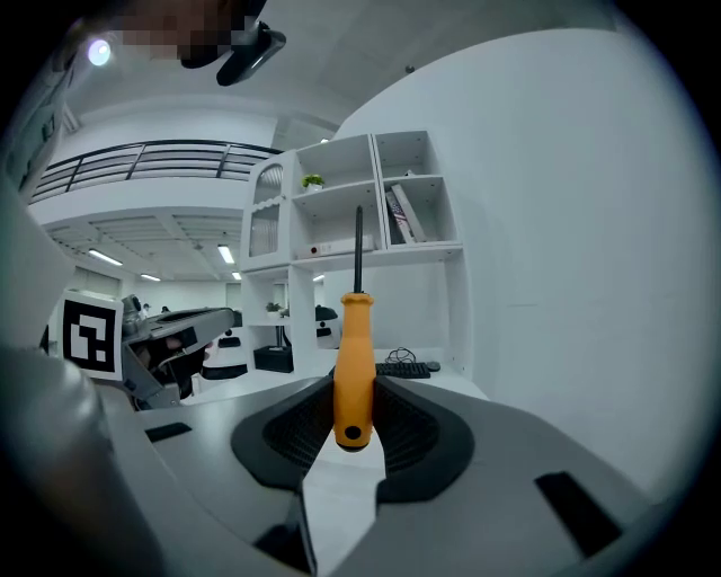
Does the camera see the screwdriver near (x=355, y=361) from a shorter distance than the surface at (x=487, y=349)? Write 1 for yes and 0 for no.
1
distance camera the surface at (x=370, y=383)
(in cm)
9.9 centimeters
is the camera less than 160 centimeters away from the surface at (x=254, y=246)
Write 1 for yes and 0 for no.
1
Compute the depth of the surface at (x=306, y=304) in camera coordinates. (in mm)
829 millimeters
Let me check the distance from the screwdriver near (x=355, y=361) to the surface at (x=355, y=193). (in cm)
80.8 centimeters
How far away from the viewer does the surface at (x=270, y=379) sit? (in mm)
668 millimeters
